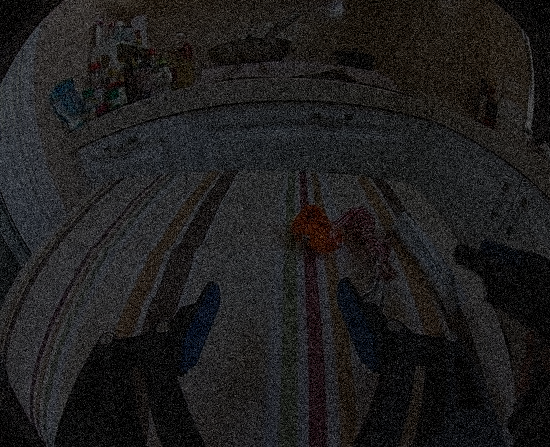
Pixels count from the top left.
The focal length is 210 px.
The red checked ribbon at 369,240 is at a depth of 205 millimetres.
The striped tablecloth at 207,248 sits 229 millimetres from the camera.
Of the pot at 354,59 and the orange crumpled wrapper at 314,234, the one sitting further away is the pot.
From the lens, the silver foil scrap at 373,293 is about 164 millimetres away.
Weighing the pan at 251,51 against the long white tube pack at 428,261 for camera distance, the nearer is the long white tube pack.
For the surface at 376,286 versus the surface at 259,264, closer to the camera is the surface at 376,286.
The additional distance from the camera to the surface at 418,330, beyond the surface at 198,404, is 38 millimetres.
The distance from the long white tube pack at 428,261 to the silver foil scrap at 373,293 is 85 millimetres.
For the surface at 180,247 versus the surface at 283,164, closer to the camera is the surface at 180,247.
